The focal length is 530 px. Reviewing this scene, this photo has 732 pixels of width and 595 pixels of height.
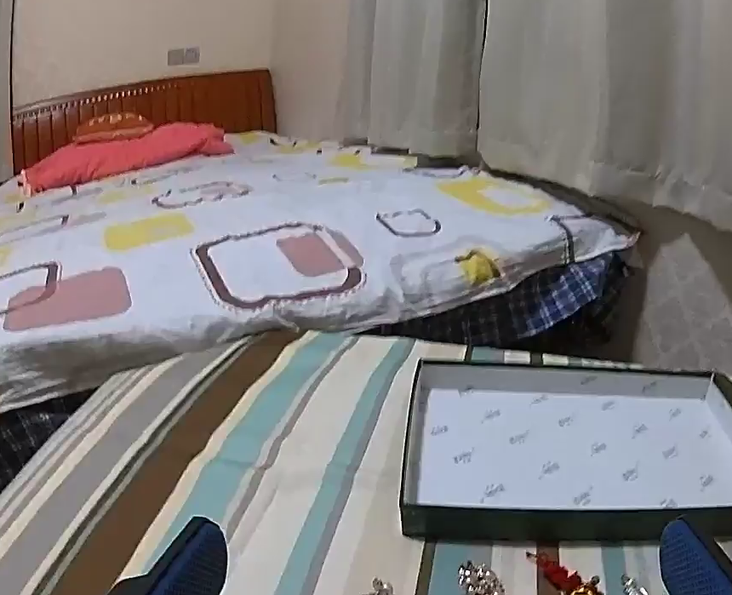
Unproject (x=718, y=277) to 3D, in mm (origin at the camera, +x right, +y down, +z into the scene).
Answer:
(729, -68, 924)

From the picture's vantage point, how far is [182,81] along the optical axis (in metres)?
2.379

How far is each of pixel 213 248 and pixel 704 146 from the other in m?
0.919

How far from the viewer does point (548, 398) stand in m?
0.505

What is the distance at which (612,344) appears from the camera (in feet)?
3.956

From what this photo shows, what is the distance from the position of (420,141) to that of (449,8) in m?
0.405

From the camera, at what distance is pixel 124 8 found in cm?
210.6

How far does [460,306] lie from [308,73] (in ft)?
6.143

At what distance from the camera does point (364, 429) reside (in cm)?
47.2

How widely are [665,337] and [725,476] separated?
79.4 cm

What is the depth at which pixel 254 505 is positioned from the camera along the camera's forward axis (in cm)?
38.1

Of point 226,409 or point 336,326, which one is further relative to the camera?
point 336,326

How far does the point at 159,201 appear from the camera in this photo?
121.2 cm

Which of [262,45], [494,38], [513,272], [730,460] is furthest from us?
[262,45]

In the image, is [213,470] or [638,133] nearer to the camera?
[213,470]

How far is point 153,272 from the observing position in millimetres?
760

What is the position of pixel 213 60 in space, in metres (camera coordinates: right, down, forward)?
(-0.824, -1.247, 2.478)

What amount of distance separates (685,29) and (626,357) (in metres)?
0.796

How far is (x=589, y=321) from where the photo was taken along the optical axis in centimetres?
117.9

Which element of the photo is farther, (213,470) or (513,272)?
(513,272)

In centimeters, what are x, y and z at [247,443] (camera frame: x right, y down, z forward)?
(-11.0, 12.8, 45.4)

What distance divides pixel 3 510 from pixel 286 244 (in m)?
0.603

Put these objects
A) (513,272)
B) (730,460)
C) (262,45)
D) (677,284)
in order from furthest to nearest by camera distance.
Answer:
(262,45)
(677,284)
(513,272)
(730,460)
